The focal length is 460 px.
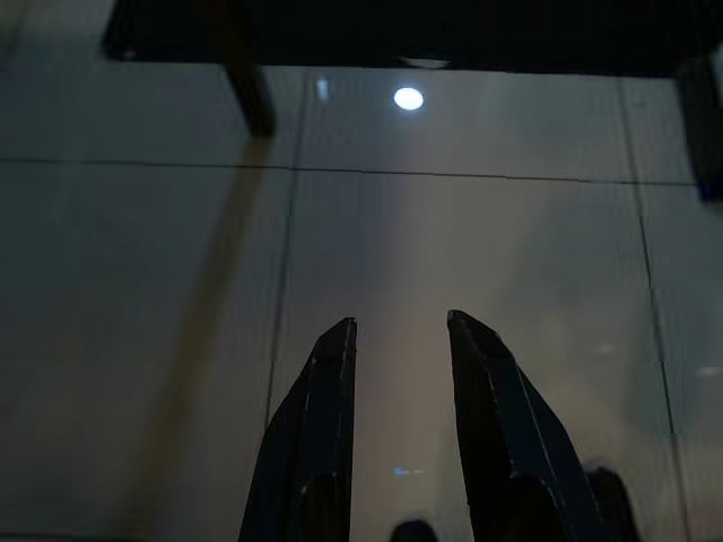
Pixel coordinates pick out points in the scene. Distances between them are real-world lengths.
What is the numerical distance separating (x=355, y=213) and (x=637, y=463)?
549 mm

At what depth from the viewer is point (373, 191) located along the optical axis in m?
0.764

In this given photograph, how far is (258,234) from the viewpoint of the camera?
748 millimetres

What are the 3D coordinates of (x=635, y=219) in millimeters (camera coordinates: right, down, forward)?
(439, -87, 734)

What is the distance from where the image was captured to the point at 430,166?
30.63 inches

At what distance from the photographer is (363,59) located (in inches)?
33.12

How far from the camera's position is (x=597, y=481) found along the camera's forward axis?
2.003 ft

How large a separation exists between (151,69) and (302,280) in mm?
508

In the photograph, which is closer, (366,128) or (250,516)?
(250,516)

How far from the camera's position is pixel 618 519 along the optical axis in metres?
0.594

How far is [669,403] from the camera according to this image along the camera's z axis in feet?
2.146

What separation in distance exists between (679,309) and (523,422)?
0.768 meters

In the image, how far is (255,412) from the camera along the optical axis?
26.09 inches

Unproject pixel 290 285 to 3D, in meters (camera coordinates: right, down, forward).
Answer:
(-0.115, 0.019, 0.721)

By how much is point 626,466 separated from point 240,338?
58.2 cm

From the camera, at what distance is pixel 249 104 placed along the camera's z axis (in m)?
0.728

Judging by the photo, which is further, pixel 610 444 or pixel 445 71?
pixel 445 71

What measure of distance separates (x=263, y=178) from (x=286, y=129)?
0.335ft

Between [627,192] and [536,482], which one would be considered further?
[627,192]

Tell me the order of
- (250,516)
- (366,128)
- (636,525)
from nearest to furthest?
(250,516)
(636,525)
(366,128)

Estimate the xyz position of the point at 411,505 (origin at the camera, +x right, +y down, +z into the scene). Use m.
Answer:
(0.064, 0.311, 0.611)

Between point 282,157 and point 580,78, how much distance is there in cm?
55.2

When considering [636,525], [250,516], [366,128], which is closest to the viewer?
[250,516]
